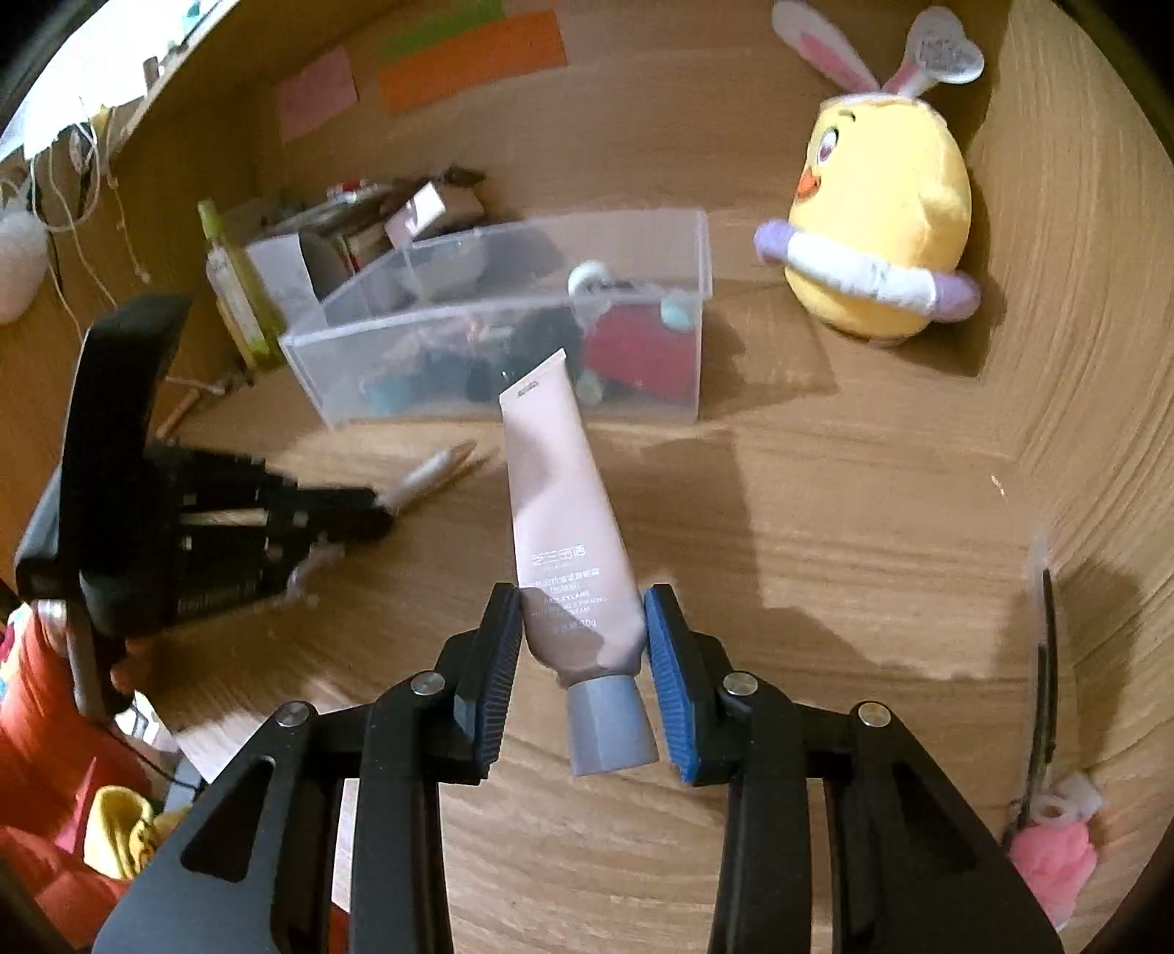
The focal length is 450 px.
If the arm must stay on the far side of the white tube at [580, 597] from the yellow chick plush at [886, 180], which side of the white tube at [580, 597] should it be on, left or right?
left
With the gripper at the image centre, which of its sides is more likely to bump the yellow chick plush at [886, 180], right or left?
right
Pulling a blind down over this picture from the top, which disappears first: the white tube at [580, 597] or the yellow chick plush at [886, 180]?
the yellow chick plush
